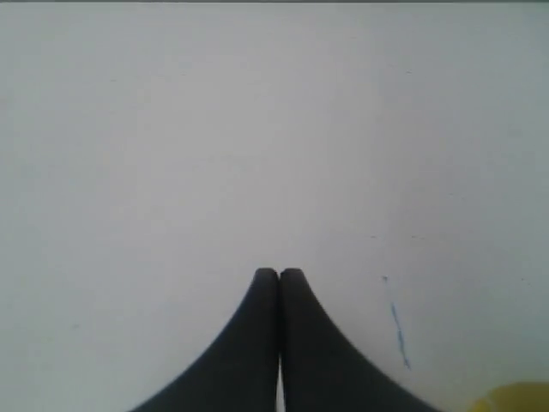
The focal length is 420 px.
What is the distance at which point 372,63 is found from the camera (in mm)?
308

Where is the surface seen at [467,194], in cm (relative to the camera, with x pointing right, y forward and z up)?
(11.2, 24.5, -0.4)

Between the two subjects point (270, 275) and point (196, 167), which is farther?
point (196, 167)

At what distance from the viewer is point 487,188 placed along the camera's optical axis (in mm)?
248

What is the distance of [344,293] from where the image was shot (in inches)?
8.24

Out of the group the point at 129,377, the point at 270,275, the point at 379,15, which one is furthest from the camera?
the point at 379,15

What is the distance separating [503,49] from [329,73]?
137mm

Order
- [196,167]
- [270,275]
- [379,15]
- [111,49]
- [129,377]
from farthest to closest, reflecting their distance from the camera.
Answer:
[379,15] > [111,49] > [196,167] > [129,377] > [270,275]

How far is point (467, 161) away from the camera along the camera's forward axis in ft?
0.849

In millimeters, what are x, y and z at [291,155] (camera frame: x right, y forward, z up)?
(11, 257, 19)

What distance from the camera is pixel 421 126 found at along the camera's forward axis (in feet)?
0.900

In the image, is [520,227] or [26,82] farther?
[26,82]

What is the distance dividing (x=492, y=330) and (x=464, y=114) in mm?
142

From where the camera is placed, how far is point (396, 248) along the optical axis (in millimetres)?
224

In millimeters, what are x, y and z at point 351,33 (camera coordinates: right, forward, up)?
(60, 328, 118)

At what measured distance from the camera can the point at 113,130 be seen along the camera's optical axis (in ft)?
0.867

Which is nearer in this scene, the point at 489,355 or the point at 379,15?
the point at 489,355

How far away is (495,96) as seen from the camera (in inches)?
11.50

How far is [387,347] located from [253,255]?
0.077 m

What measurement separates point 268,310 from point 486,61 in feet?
0.976

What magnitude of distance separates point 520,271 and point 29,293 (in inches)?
9.61

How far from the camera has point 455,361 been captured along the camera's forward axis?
192 mm

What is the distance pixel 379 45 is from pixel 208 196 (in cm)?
18.1
